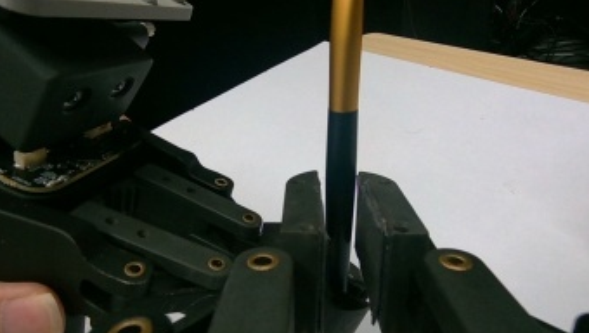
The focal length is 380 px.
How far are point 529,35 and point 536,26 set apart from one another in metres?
0.07

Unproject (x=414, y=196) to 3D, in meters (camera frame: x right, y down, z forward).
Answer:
(0.098, 0.025, 0.302)

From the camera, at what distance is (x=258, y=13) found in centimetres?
136.8

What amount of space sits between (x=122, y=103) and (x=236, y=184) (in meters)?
0.26

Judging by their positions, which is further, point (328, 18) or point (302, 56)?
point (328, 18)

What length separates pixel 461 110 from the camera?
0.38m

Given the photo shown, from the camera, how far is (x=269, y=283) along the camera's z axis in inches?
2.98

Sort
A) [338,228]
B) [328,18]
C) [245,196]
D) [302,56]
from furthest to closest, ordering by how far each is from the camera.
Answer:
[328,18]
[302,56]
[245,196]
[338,228]

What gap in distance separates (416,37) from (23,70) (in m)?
1.70

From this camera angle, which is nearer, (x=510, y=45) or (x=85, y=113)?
(x=85, y=113)

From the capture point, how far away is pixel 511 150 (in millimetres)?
320

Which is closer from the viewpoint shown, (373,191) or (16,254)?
(16,254)

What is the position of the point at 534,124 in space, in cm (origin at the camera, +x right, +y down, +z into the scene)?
(22.2, -3.9, 34.1)

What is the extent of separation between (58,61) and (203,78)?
126.2 centimetres

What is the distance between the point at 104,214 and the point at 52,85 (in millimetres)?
32

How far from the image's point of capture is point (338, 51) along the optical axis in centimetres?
9.4

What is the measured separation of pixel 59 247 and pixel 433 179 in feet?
0.94

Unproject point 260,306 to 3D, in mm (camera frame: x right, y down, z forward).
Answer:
(-6, 26, 69)

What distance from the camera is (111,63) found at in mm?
89

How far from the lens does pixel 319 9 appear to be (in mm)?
1582

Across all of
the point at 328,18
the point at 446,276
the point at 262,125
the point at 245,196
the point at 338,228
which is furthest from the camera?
the point at 328,18

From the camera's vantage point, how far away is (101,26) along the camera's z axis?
0.314 ft

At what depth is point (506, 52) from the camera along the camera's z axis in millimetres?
1658
